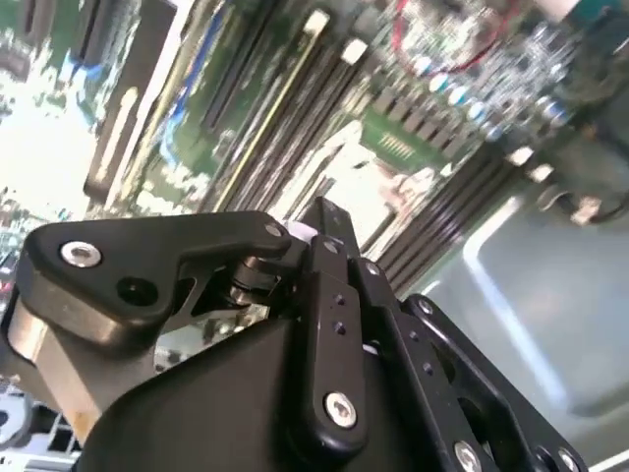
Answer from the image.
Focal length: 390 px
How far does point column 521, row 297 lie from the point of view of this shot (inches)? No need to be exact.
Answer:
Approximately 9 inches.
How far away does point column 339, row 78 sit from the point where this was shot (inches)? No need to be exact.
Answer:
The depth is 8 inches.
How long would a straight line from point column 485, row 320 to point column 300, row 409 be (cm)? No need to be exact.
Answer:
The distance is about 21 centimeters.
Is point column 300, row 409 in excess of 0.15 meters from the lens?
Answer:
no
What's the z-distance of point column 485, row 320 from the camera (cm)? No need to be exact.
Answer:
Depth: 24 centimeters.
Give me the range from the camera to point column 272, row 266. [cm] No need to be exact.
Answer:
The camera is 11 centimeters from point column 272, row 266.
